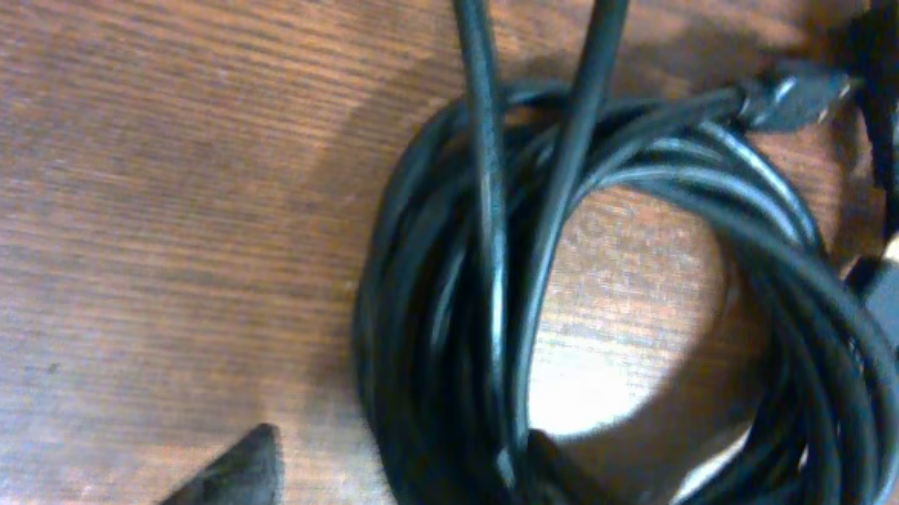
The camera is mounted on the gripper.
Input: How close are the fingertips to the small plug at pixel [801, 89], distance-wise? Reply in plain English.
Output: About 11.3 centimetres straight-line.
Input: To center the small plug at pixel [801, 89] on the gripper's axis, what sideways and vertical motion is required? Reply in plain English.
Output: Move 8.5 centimetres right and 6.2 centimetres up.
